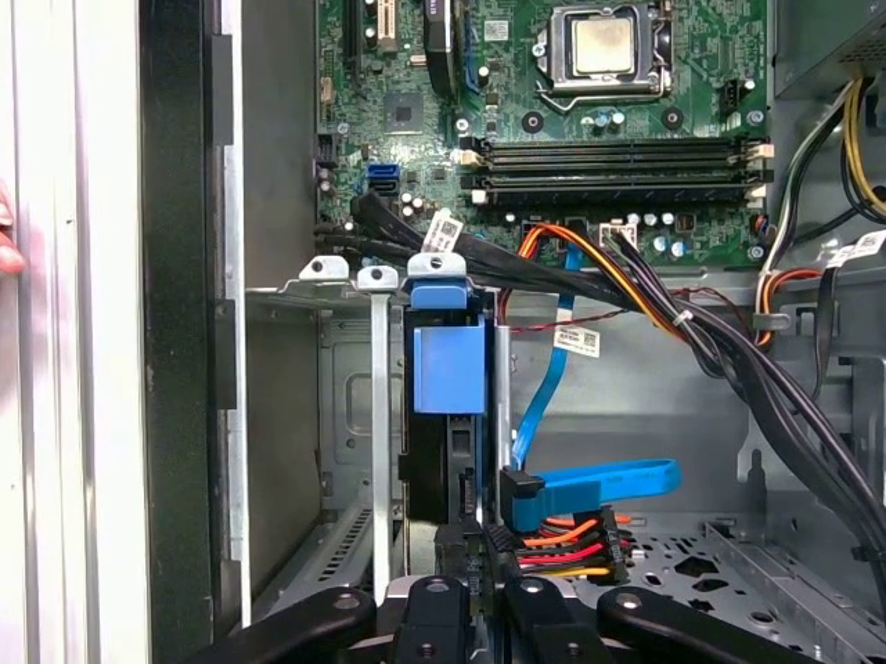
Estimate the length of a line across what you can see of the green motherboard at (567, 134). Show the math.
Real span ≈ 24.5 cm
Edge pixels: (319, 134), (766, 134)
Apparent span = 766 − 319 = 447 px
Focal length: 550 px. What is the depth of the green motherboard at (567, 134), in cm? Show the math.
Distance from the camera = focal length × real span / apparent span = 550 × 24.5 / 447 = 30.1 cm
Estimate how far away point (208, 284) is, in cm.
15.4
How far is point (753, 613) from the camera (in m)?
0.223
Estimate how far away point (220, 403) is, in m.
0.159
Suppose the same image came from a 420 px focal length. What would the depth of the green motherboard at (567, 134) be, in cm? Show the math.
Distance from the camera = focal length × real span / apparent span = 420 × 24.5 / 447 = 23.0 cm
